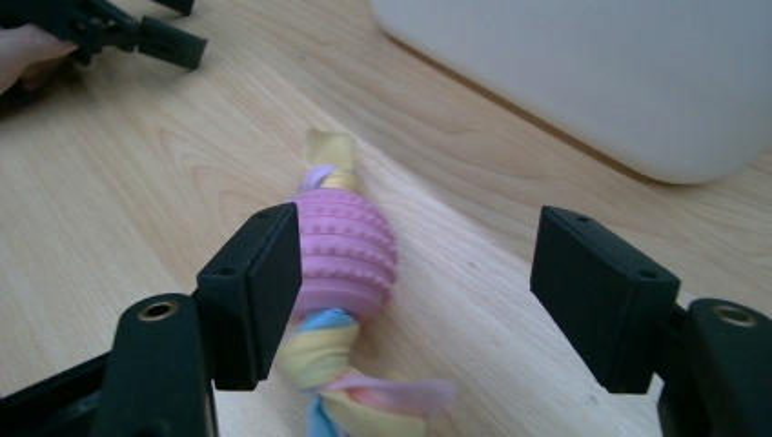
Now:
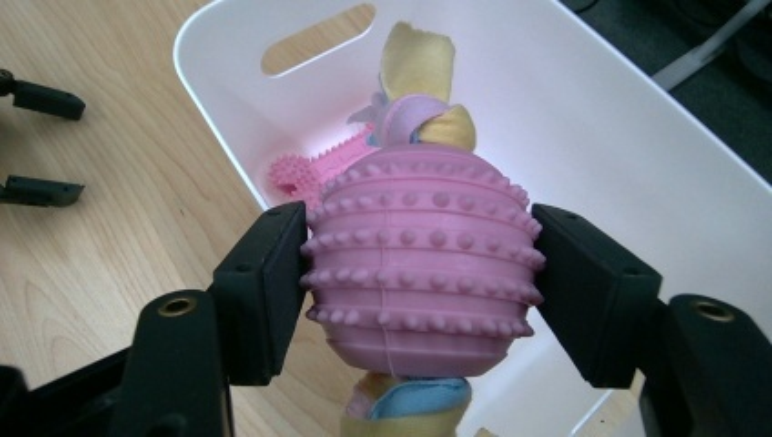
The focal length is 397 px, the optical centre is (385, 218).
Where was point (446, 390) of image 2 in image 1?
moved
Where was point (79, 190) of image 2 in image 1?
[202, 45]
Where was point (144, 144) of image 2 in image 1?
[254, 20]
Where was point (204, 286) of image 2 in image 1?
[342, 105]
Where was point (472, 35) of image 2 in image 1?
out of view
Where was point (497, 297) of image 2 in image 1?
moved
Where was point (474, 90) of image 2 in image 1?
out of view
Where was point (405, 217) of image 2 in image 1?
moved
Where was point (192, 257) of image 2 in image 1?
[322, 87]
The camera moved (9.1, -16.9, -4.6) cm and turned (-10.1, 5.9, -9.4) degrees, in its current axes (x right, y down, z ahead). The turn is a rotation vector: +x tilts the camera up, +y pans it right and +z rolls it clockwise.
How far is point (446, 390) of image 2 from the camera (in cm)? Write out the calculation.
In image 1: it moved, so can't triangulate
Depth ~ 7.5 cm
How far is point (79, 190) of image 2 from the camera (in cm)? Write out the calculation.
In image 1: (202, 45)
Lens distortion: small
Without the rotation = (202, 45) rotated by (10.1, -5.9, 9.4) degrees = (169, -97)
Parallax in y = -97 - 190 = -287 px
Pixels from centre = -97 - 218 = -315 px
Depth = (focal length * move down - pixels from centre * move ahead) / parallax = (397 * (-16.9) - (-315) * (-4.6)) / (-287) = (-6709.3 - 1449) / (-287) = -8158.3 / (-287) = 28.4 cm
